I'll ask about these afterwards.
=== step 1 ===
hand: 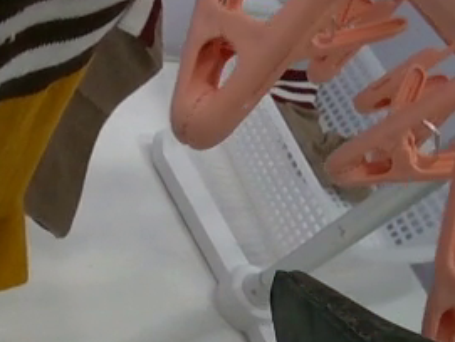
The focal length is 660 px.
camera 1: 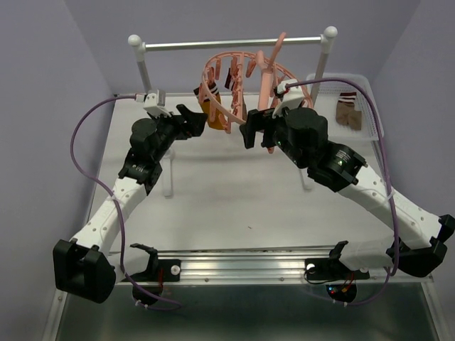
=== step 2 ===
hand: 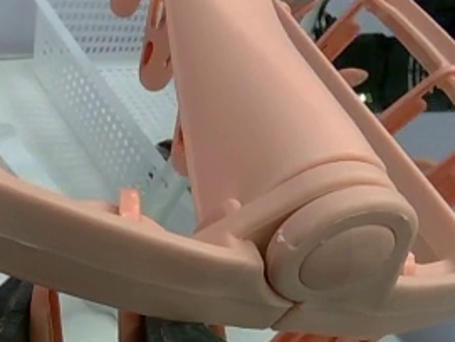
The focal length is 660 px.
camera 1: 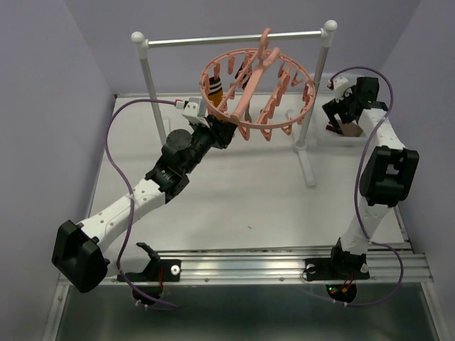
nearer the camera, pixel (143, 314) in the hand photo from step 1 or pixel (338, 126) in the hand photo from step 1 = pixel (143, 314) in the hand photo from step 1
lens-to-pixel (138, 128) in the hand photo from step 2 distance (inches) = 23.1
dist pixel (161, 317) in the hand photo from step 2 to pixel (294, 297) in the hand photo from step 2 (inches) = 0.9
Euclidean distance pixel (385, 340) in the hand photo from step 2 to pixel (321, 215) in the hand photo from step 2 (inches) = 26.8
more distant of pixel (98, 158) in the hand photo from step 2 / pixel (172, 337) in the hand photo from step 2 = pixel (98, 158) in the hand photo from step 2
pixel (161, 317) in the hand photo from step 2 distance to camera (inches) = 4.2
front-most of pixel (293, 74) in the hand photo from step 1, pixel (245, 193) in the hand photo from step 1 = pixel (245, 193) in the hand photo from step 1
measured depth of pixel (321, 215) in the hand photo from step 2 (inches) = 4.1
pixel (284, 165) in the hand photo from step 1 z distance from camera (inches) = 31.4
